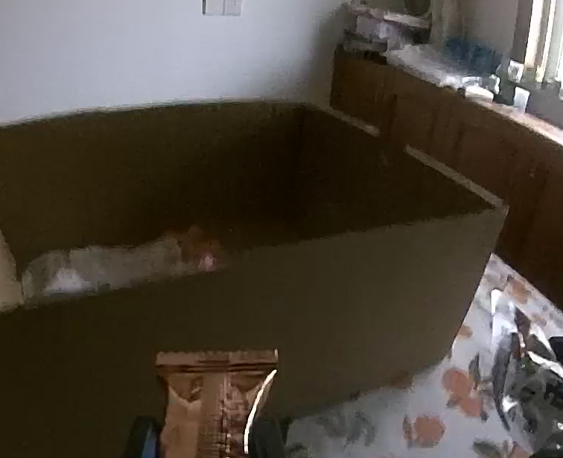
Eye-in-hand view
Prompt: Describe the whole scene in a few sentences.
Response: A large open box stands on a pale cloth printed with orange flowers, with some pale packaging visible inside it. A shiny brown packet is held in front of the box, and a silvery packet lies to the right. Behind are a plain pale wall and a wooden counter with assorted items on it near a bright window.

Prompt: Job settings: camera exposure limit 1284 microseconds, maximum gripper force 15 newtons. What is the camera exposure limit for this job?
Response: The camera exposure limit is 1284 microseconds.

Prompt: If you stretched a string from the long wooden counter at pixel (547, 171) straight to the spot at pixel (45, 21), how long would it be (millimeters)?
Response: Estimated: 1873mm.

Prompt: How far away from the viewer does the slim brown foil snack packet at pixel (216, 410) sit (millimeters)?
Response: Looks like 113mm.

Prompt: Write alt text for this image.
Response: A brown foil packet held up beside a big open cardboard box indoors.

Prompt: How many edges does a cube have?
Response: A cube has 12 edges.

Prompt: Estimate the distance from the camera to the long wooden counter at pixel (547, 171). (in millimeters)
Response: The long wooden counter at pixel (547, 171) sits about 1308mm away.

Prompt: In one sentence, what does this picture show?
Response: A gripper holds a shiny brown foil packet in front of a large open cardboard box on a flower-patterned surface.

